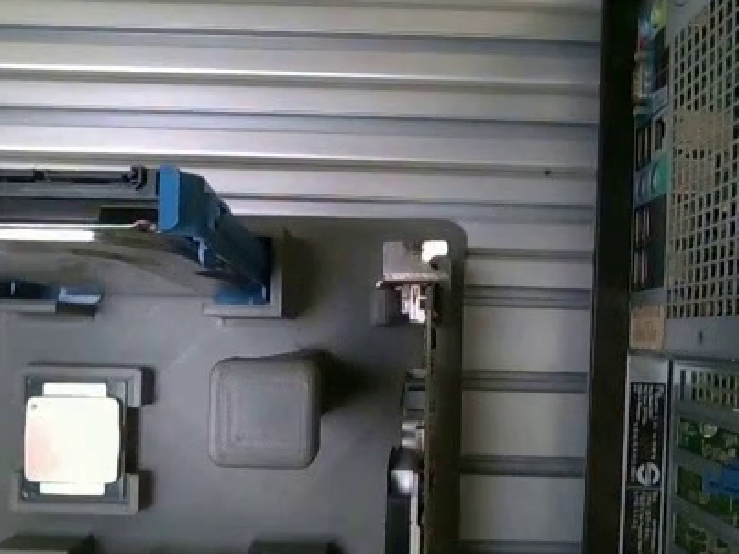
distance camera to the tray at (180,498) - 32.3 centimetres
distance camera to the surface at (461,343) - 33.2 centimetres
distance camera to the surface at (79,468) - 31.1 centimetres
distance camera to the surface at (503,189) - 34.0 centimetres
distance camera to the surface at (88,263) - 23.0 centimetres
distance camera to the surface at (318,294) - 33.2 centimetres
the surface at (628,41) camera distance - 32.5 centimetres
